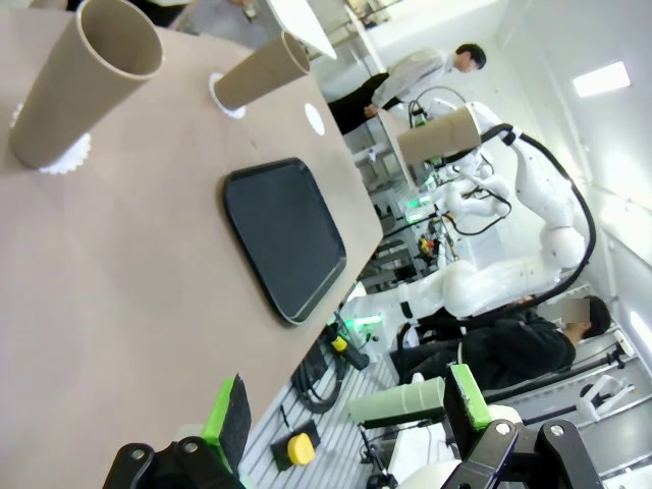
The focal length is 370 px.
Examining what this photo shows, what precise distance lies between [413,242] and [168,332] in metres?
2.432

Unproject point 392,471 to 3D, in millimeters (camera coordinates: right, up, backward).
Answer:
(190, -618, -906)

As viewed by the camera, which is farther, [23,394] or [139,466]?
[23,394]

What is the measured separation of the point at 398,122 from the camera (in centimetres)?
265.2

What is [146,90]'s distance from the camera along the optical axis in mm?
442

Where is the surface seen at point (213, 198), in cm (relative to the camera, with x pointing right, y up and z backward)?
(-15.9, 7.5, -51.3)

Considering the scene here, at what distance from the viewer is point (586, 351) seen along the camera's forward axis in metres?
3.195

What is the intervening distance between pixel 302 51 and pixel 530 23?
4.305 m

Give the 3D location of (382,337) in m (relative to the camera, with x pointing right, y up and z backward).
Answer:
(0.177, -0.266, -1.111)

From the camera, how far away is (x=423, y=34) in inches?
133.67

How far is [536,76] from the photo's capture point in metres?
3.830

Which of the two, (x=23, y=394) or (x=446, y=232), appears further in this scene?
(x=446, y=232)

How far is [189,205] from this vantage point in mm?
464

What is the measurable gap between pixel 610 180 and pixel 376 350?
139.67 inches

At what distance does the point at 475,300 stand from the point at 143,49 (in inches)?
36.67

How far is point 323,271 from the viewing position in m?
0.738

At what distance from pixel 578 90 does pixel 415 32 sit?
175.2 cm

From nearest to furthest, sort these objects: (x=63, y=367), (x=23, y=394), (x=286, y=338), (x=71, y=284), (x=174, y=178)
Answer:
1. (x=23, y=394)
2. (x=63, y=367)
3. (x=71, y=284)
4. (x=174, y=178)
5. (x=286, y=338)

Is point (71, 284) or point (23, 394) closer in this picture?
point (23, 394)

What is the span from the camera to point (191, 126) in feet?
1.680

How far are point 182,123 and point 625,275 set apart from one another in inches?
175.89

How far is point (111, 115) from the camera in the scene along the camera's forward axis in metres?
0.376

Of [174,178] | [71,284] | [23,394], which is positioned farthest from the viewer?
[174,178]
